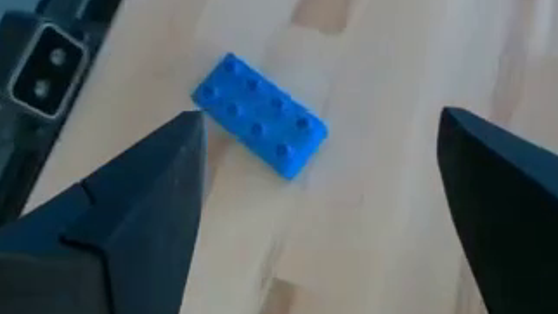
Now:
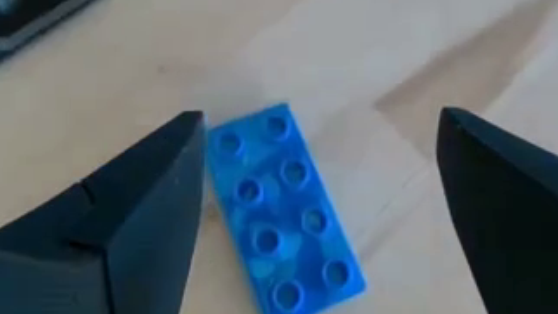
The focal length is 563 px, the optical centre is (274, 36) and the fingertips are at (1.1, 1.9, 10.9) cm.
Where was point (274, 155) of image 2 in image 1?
[237, 85]
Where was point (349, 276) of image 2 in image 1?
[309, 124]
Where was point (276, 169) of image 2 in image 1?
[241, 92]
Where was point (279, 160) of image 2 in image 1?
[241, 85]
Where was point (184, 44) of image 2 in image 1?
[158, 52]
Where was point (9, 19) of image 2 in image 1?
[51, 99]
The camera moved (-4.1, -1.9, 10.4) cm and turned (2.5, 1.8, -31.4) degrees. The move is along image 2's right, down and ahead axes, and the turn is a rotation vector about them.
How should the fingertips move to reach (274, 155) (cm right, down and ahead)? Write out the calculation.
In image 1: (237, 85)
Lens distortion: small
With the camera's turn undone = (237, 85) rotated by (-2.5, -1.8, 31.4) degrees = (193, 77)
Parallax in x = 193 - 274 = -81 px
Pixels from centre = 193 - 274 = -81 px
Depth = (focal length · move right - pixels from centre · move ahead) / parallax = (563 · (-4.1) - (-81) · 10.4) / (-81) = (-2308.3 - (-842.4)) / (-81) = -1465.9 / (-81) = 18.1 cm
Right of the camera = (x - centre x) · depth / focal length = (274 - 274) · 18.1 / 563 = 0.0 cm
Down from the camera = (y - centre y) · depth / focal length = (155 - 36) · 18.1 / 563 = 3.8 cm
Offset = (right, down, depth) - fingertips = (0.0, 3.8, 18.1) - (1.1, 1.9, 10.9) = (-1.1, 1.9, 7.2) cm
Is that point where the fingertips would close? no
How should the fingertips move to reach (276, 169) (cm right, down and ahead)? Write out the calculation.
In image 1: (241, 92)
Lens distortion: small
With the camera's turn undone = (241, 92) rotated by (-2.5, -1.8, 31.4) degrees = (193, 86)
Parallax in x = 193 - 276 = -83 px
Pixels from centre = 193 - 274 = -81 px
Depth = (focal length · move right - pixels from centre · move ahead) / parallax = (563 · (-4.1) - (-81) · 10.4) / (-83) = (-2308.3 - (-842.4)) / (-83) = -1465.9 / (-83) = 17.7 cm
Right of the camera = (x - centre x) · depth / focal length = (276 - 274) · 17.7 / 563 = 0.1 cm
Down from the camera = (y - centre y) · depth / focal length = (169 - 36) · 17.7 / 563 = 4.2 cm
Offset = (right, down, depth) - fingertips = (0.1, 4.2, 17.7) - (1.1, 1.9, 10.9) = (-1.0, 2.3, 6.8) cm
Is that point where the fingertips would close? no
